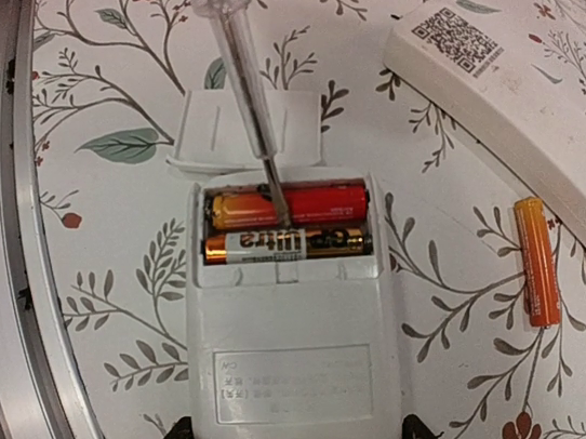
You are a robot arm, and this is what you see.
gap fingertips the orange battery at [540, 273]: 3.5 in
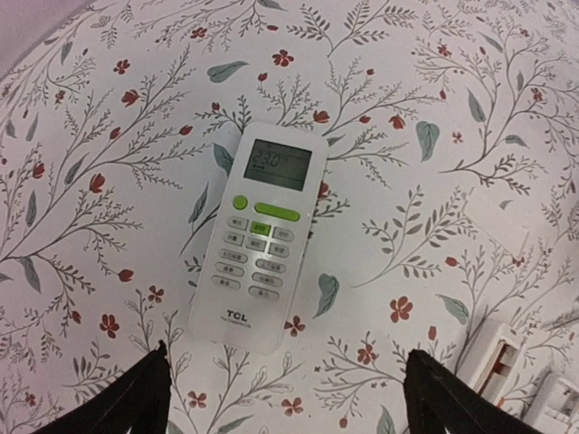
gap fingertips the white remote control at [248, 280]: 3.3 in
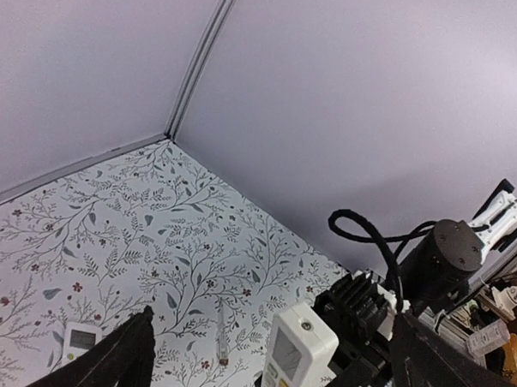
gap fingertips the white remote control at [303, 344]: 1.9 in
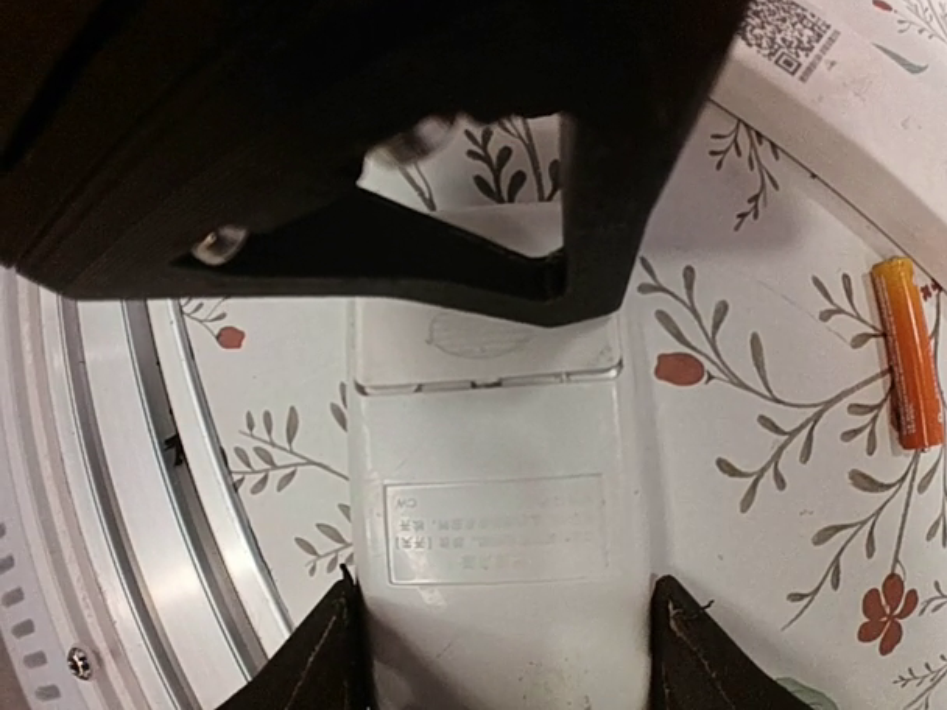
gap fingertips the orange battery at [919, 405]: 3.8 in
